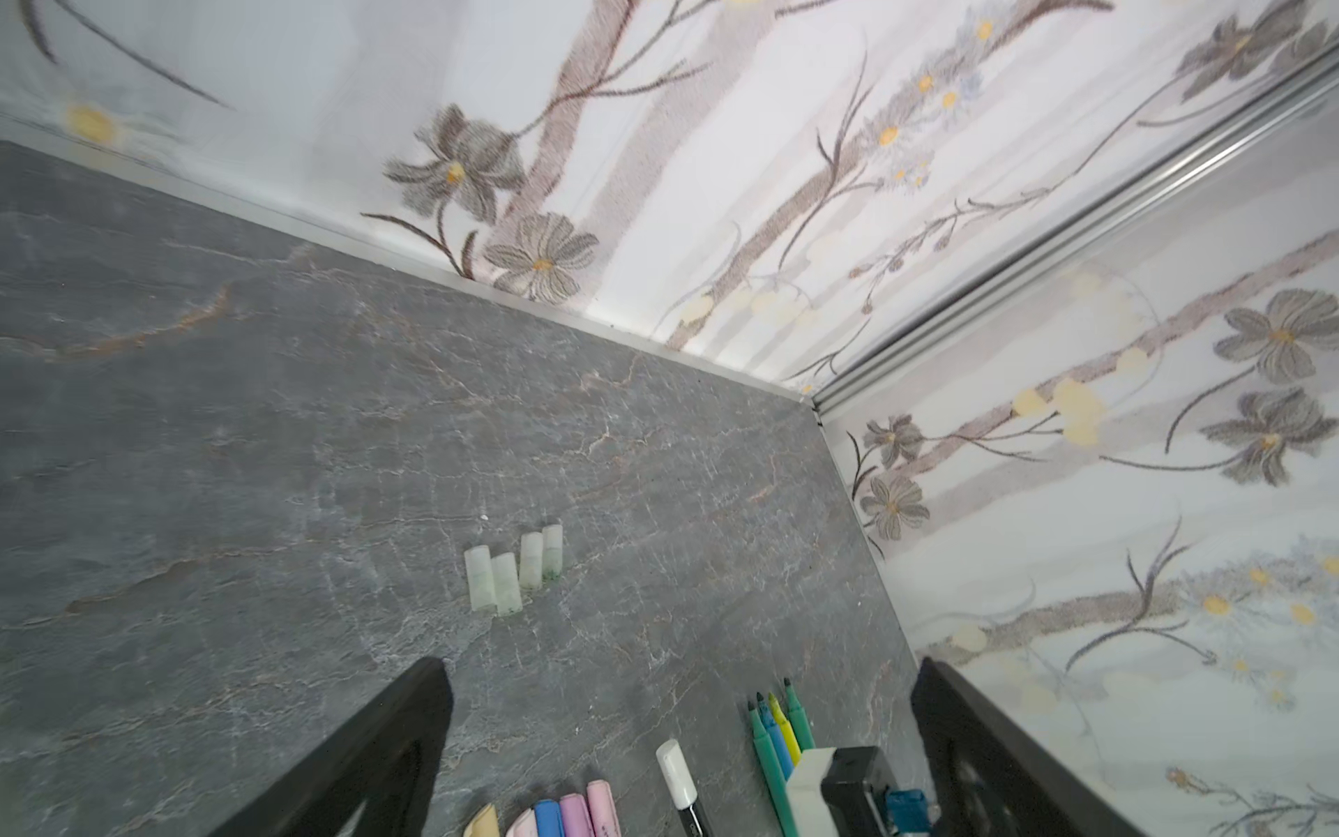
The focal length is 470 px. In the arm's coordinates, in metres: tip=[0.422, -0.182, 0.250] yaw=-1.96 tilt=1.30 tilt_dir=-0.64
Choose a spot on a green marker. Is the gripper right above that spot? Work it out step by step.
Green marker: pixel (792, 699)
Going straight down, the gripper lands at: (349, 797)
Error right in the image ~ 0.339 m
Error up in the image ~ 0.085 m
Image right, in the arm's axes = (cos(yaw), sin(yaw)) = (cos(-1.96), sin(-1.96)) = (-0.379, -0.925)
Image up, in the arm's axes = (-sin(yaw), cos(yaw)) = (0.925, -0.379)
Move = error right * image right + error up * image up = 0.339 * (-0.379, -0.925) + 0.085 * (0.925, -0.379) = (-0.050, -0.346) m
New position = tip + move = (0.422, -0.182) + (-0.050, -0.346) = (0.372, -0.528) m
Distance to move = sqrt((-0.050)**2 + (-0.346)**2) = 0.350 m
Lined up (within 0.02 m)? 0.350 >= 0.02, so no
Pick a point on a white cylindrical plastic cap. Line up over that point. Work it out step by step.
White cylindrical plastic cap: pixel (681, 786)
Going straight down, the gripper lands at: (349, 797)
Error right in the image ~ 0.168 m
Error up in the image ~ 0.010 m
Image right, in the arm's axes = (cos(yaw), sin(yaw)) = (cos(-1.96), sin(-1.96)) = (-0.379, -0.925)
Image up, in the arm's axes = (-sin(yaw), cos(yaw)) = (0.925, -0.379)
Move = error right * image right + error up * image up = 0.168 * (-0.379, -0.925) + 0.010 * (0.925, -0.379) = (-0.054, -0.159) m
New position = tip + move = (0.422, -0.182) + (-0.054, -0.159) = (0.368, -0.341) m
Distance to move = sqrt((-0.054)**2 + (-0.159)**2) = 0.168 m
Lined up to begin with (within 0.02 m)? 0.168 >= 0.02, so no
